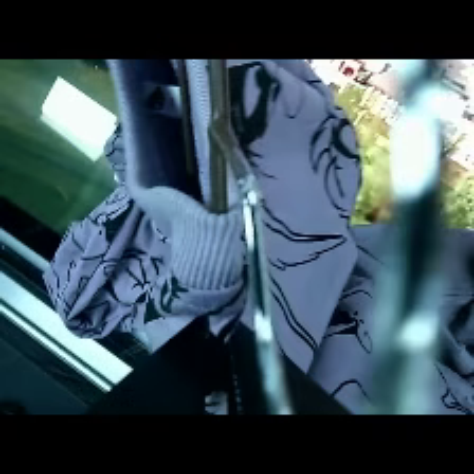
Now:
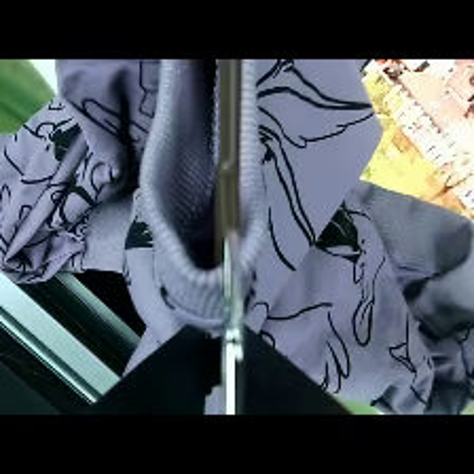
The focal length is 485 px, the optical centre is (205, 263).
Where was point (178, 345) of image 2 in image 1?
on the gripper
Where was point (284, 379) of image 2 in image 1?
on the gripper
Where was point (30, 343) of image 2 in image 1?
hidden
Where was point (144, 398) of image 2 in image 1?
on the gripper
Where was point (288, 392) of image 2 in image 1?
on the gripper
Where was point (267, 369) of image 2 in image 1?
on the gripper
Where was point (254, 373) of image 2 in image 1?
on the gripper
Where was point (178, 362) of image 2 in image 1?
on the gripper
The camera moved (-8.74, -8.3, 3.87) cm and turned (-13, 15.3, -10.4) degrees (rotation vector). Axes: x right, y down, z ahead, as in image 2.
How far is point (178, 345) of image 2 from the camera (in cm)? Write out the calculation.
Same point in image 1: it moves with the camera, so can't triangulate
Depth by eye ≈ 16.9 cm
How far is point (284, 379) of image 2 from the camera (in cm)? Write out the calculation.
Same point in image 1: it moves with the camera, so can't triangulate
Depth by eye ≈ 14.3 cm
